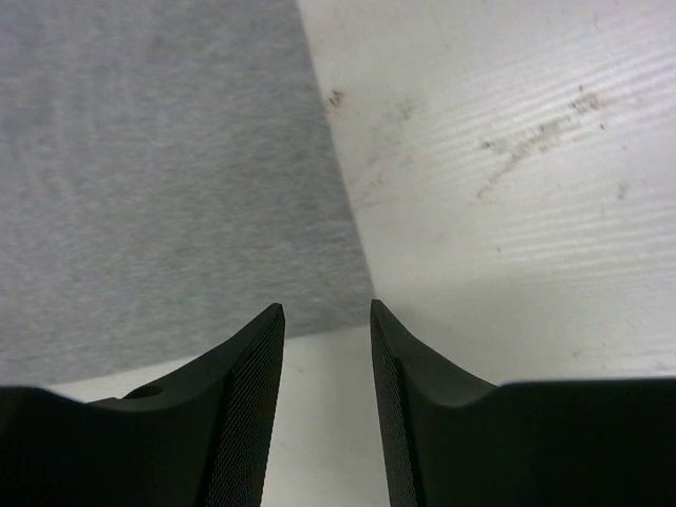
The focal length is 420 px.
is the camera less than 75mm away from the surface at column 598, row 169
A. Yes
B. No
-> B.
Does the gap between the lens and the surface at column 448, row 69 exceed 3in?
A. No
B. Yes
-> B.
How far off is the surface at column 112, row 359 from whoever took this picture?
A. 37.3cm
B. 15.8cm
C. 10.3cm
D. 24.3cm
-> D.
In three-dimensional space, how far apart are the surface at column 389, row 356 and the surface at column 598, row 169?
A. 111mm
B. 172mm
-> A.
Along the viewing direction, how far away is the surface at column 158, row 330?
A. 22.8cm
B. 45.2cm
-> A.
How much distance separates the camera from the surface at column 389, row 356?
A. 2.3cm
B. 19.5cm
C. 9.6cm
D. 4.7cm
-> C.
